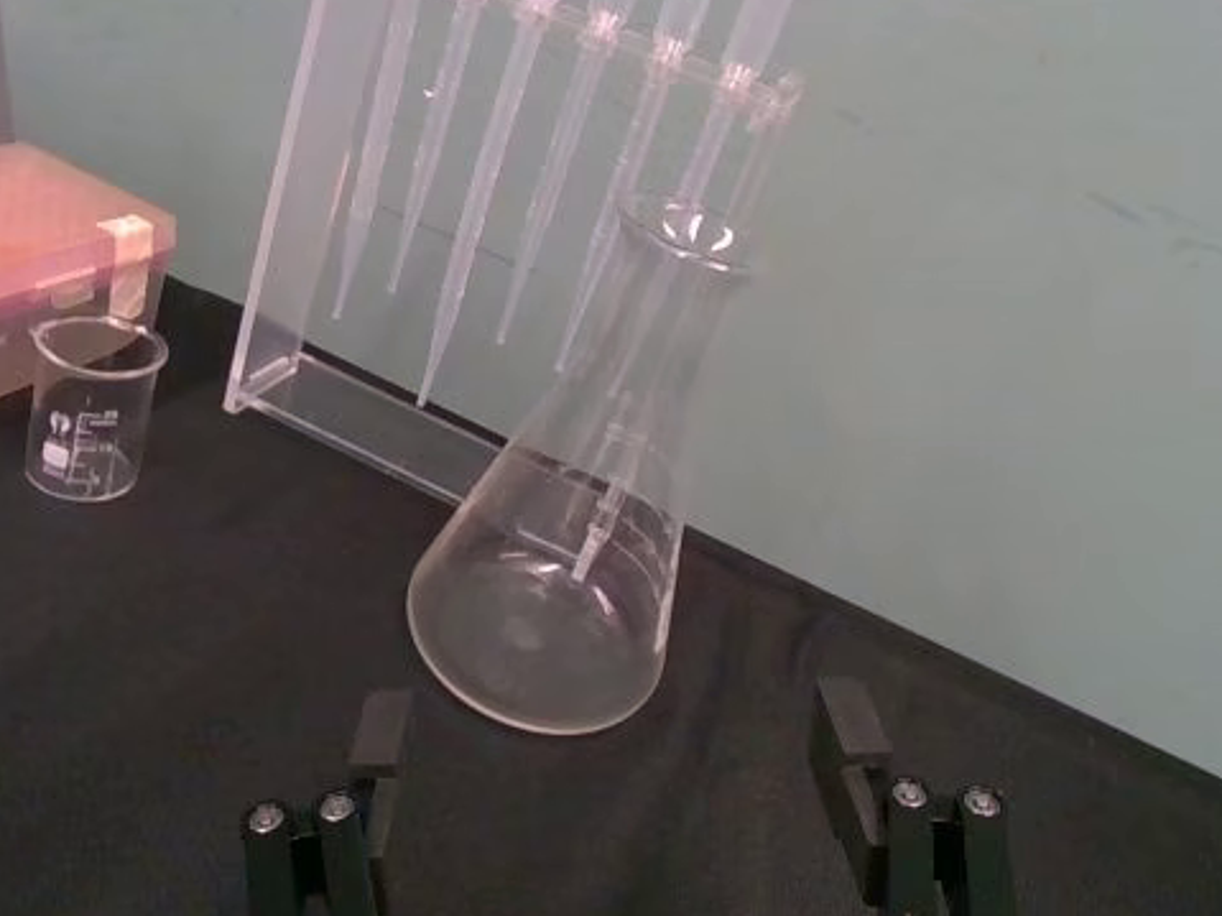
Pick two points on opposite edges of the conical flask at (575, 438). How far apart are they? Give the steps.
Actual size ≈ 15.6 cm
Opposite edges: (515, 724), (626, 203)
Size in the image = √((626 - 515)² + (724 - 203)²) = 533 px
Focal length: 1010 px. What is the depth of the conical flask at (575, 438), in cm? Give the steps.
Depth = focal length × actual size / size in the image = 1010 × 15.6 / 533 = 29.6 cm
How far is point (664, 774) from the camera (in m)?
0.30
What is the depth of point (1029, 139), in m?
0.55
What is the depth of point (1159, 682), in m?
0.62
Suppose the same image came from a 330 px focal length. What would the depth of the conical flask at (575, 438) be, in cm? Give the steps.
Depth = focal length × actual size / size in the image = 330 × 15.6 / 533 = 9.7 cm
